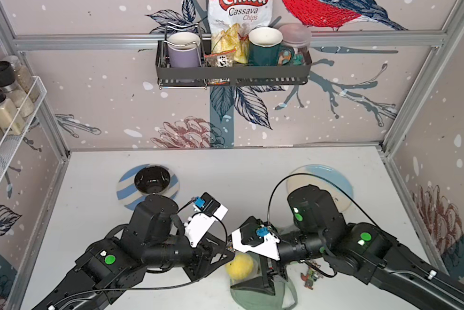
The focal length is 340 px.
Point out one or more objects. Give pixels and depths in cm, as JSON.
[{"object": "black bowl", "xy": [148, 176], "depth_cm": 107.6}]
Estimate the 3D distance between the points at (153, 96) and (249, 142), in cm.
38.7
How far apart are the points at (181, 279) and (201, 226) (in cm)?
37.3
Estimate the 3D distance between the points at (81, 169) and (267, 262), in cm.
83.0
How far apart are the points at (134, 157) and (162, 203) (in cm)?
72.3
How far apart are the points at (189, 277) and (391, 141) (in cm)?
97.5
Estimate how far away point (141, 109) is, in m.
1.153
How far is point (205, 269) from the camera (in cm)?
61.5
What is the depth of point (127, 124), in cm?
121.0
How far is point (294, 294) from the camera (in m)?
0.859
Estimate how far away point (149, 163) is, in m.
1.198
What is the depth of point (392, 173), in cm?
120.8
